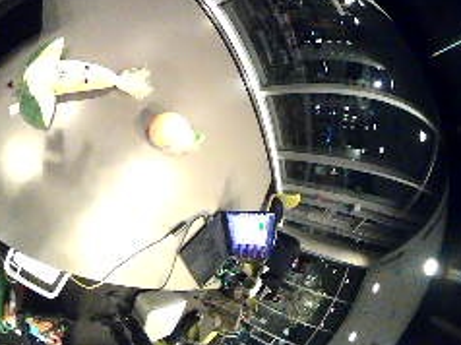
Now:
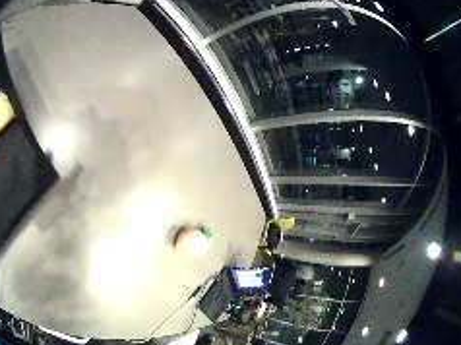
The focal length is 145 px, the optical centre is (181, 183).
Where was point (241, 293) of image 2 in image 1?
[236, 255]
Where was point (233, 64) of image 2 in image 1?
[248, 32]
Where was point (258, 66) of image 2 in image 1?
[274, 40]
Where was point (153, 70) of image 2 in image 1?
out of view
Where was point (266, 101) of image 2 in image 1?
[280, 73]
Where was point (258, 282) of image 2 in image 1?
[260, 237]
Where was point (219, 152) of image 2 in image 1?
[219, 64]
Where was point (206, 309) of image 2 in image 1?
[190, 261]
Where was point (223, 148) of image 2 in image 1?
[224, 63]
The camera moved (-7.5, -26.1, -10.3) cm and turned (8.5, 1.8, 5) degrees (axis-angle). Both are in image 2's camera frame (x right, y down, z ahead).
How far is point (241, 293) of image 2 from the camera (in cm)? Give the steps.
Same point in image 1: (236, 255)
Lens distortion: too large to triangulate
Depth ≈ 78.7 cm
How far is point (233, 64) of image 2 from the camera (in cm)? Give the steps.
Same point in image 1: (248, 32)
Lens distortion: too large to triangulate
Depth ≈ 162.9 cm
